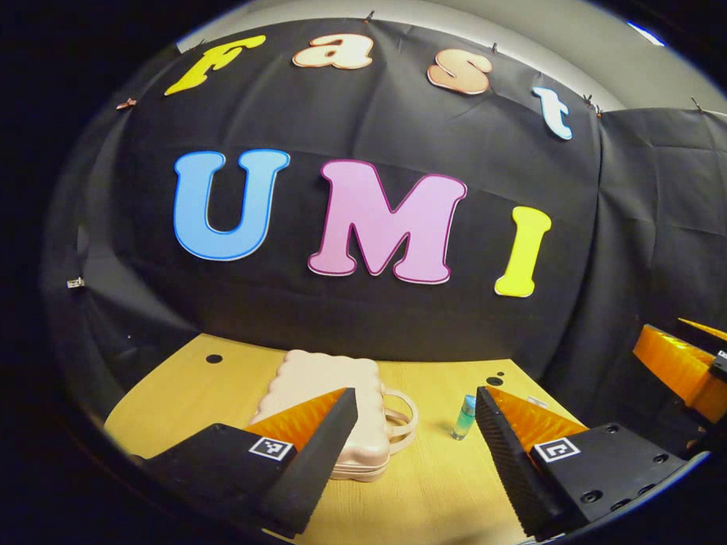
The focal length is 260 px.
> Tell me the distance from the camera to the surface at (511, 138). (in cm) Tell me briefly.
Roughly 60.1 cm from the viewpoint.
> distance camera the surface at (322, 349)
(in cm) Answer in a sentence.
The surface at (322, 349) sits about 69.4 cm away.
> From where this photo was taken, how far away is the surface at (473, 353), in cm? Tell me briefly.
Looks like 75.3 cm.
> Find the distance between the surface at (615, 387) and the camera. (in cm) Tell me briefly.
Depth: 47.6 cm.
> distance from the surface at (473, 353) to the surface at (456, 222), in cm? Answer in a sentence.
I'd say 50.2 cm.
